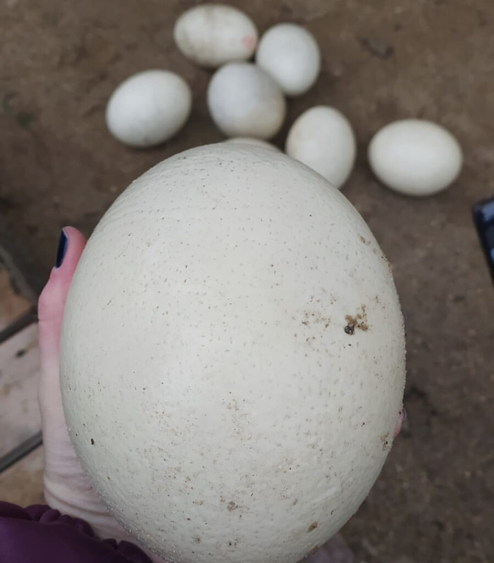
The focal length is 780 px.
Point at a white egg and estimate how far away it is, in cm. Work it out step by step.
Pixel: (416, 156)
Opposite edges: (368, 149), (462, 163)
Apparent span = sqrt((462 - 368)**2 + (163 - 149)**2) = 95 px
True span ~ 14.8 cm
Depth = focal length * true span / apparent span = 780 * 14.8 / 95 = 121.5 cm
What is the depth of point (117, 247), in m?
0.764
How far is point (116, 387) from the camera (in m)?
0.735
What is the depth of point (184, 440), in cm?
71.9
